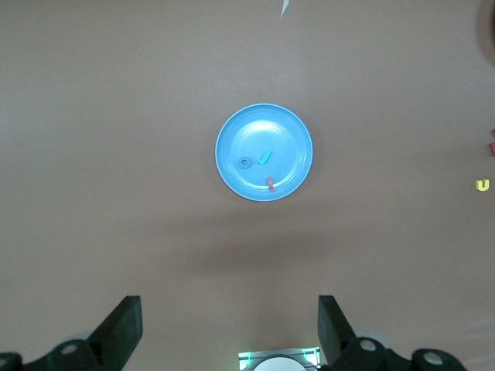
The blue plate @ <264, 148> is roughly 8 in across.
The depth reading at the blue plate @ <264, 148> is 25 in.
